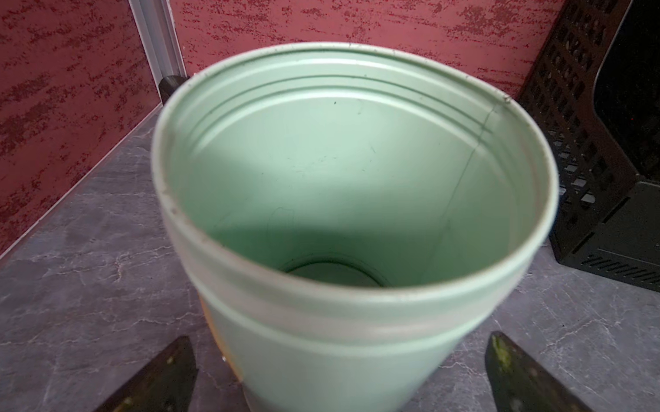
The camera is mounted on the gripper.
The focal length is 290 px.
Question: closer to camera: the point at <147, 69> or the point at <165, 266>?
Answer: The point at <165, 266>

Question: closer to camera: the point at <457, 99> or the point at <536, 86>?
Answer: The point at <457, 99>

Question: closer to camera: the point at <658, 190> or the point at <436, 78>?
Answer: The point at <436, 78>

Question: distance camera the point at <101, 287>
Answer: 8.2 inches

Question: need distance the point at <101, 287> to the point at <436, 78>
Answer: 9.4 inches

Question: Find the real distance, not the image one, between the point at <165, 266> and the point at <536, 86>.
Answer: 17.2 inches

